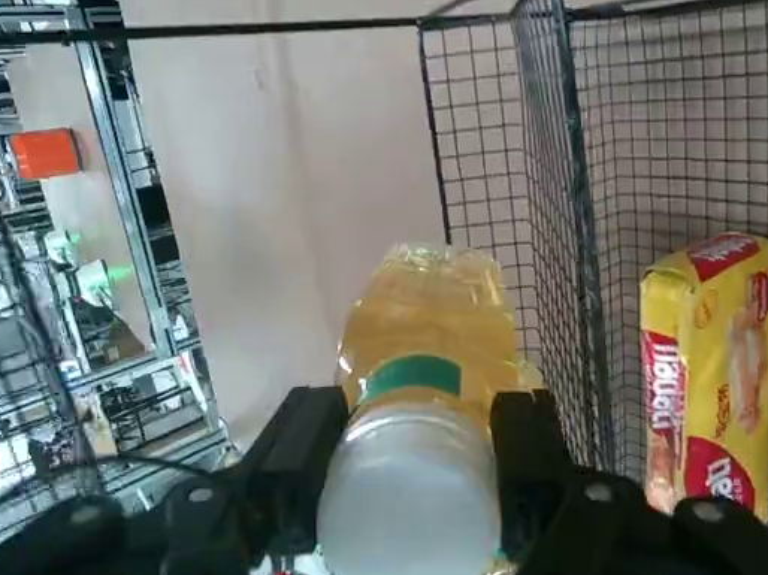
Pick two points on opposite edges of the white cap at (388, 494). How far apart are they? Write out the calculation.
True size: about 3.3 cm
Endpoints: (323, 494), (496, 494)
Apparent size = 496 - 323 = 173 px
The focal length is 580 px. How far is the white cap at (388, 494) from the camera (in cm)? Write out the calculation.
Depth = focal length * true size / apparent size = 580 * 3.3 / 173 = 11.1 cm
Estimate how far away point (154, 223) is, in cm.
215.8
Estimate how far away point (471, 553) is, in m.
0.111
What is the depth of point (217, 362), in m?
1.415
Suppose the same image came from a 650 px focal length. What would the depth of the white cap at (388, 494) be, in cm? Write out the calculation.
Depth = focal length * true size / apparent size = 650 * 3.3 / 173 = 12.4 cm
